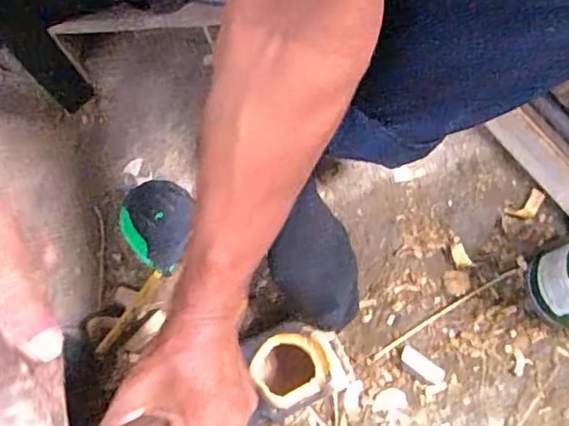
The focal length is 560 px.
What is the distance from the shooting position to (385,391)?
55.6 centimetres

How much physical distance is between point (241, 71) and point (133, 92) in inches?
12.94

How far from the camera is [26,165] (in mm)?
603

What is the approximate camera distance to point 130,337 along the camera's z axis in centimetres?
56.2

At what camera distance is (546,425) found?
21.57 inches

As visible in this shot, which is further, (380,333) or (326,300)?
(380,333)

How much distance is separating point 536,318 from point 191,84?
44.9 centimetres

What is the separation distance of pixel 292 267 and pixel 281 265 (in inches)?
0.45

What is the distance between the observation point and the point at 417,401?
551 millimetres

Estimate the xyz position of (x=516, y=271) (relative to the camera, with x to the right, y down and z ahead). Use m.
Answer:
(0.250, 0.063, 0.590)

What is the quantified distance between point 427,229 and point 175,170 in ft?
0.914

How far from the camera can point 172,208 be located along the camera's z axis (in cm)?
56.2

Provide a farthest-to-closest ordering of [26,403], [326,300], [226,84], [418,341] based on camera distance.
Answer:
1. [418,341]
2. [326,300]
3. [226,84]
4. [26,403]

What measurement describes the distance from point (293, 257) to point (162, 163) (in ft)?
0.609

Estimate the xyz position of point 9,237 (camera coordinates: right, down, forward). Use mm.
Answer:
(-154, 14, 323)

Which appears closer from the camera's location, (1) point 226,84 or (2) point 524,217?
(1) point 226,84

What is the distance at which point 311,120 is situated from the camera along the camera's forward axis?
0.341 meters

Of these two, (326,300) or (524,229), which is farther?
(524,229)

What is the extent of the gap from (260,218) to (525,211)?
361 millimetres

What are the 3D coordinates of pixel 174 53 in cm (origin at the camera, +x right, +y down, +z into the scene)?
(-12.0, -17.4, 63.6)

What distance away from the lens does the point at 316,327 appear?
504 millimetres

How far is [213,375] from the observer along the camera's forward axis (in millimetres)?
397

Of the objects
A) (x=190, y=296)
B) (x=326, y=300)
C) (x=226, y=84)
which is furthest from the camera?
(x=326, y=300)
